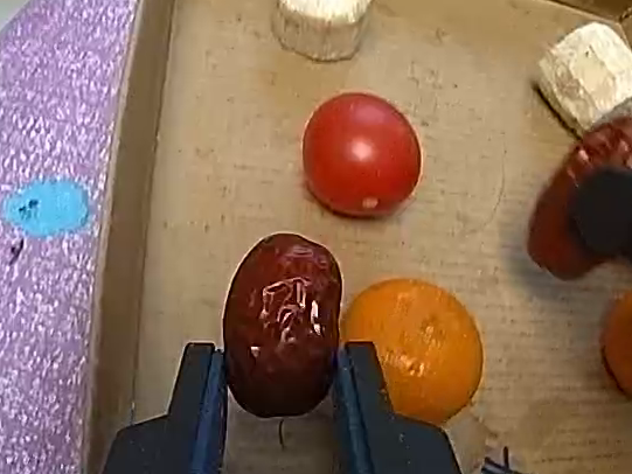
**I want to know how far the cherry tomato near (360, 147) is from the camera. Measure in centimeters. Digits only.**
17.2

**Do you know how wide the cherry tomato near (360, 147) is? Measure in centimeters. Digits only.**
2.9

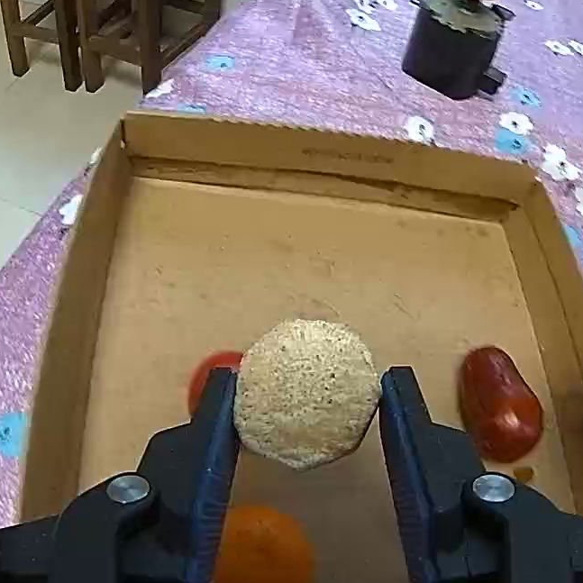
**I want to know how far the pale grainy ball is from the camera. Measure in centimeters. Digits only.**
10.7

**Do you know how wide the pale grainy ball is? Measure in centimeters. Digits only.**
2.8

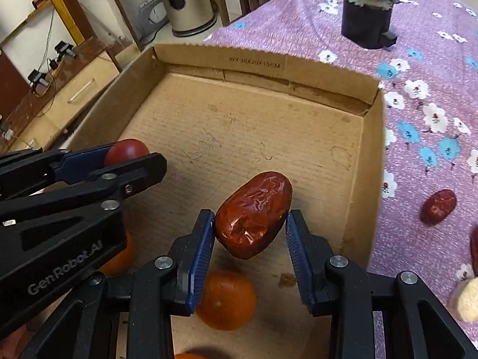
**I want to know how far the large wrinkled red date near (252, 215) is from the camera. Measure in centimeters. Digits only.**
10.8

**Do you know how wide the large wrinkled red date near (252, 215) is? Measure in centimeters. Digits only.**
2.9

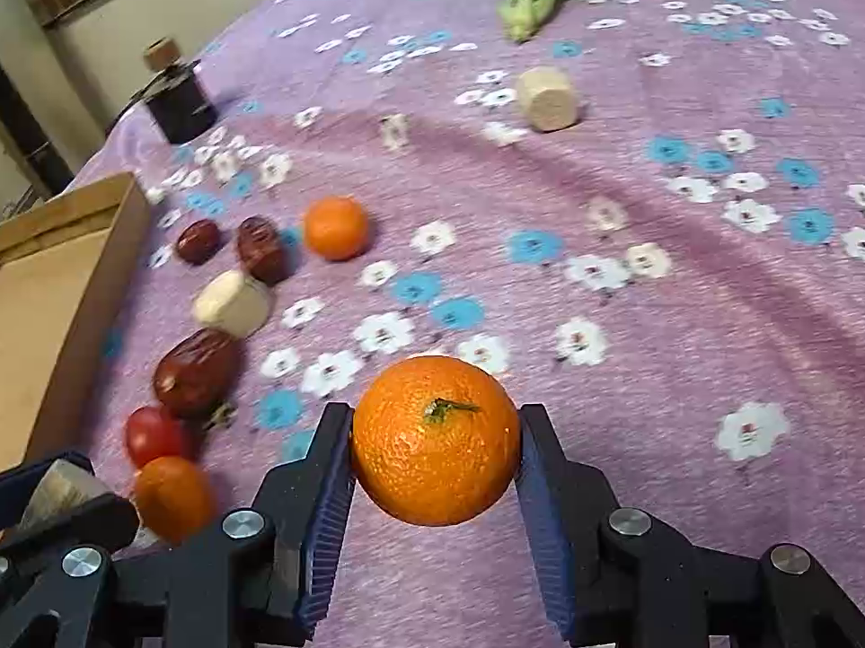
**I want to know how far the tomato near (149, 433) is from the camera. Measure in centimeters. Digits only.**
20.0

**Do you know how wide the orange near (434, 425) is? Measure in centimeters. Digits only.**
3.4

